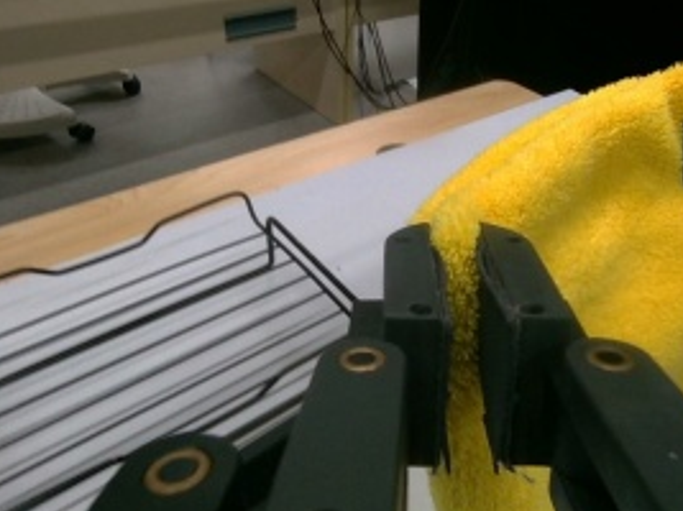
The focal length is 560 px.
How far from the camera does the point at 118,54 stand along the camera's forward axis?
1340 mm

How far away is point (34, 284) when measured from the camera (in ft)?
1.255

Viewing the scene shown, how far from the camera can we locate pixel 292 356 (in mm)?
334

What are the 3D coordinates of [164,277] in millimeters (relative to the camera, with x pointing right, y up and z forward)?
(-118, -14, 389)

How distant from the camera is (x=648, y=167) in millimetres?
144

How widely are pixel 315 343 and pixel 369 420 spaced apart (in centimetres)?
28.5

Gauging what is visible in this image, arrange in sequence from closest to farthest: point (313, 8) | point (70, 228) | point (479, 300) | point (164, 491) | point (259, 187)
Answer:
point (164, 491) → point (479, 300) → point (70, 228) → point (259, 187) → point (313, 8)

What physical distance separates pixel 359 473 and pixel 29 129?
1.806 metres

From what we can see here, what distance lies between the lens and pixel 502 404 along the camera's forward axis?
0.078 metres

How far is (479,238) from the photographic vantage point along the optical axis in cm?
10.0

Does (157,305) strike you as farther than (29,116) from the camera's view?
No

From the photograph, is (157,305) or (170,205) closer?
(157,305)

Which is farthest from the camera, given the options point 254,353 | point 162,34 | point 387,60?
point 387,60

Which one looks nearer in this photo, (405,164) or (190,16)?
(405,164)

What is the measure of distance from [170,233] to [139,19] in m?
1.093

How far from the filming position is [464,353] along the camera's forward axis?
3.75 inches

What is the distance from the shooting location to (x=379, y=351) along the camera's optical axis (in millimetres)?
72

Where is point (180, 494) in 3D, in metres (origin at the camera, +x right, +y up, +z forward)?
(-0.015, -0.023, 0.055)

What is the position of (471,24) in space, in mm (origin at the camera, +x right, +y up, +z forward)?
(349, 618, 1430)

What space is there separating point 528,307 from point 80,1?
141.3 cm

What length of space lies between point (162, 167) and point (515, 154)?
62.40 inches

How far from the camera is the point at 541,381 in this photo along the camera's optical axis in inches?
2.90

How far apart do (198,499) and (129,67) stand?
1483mm
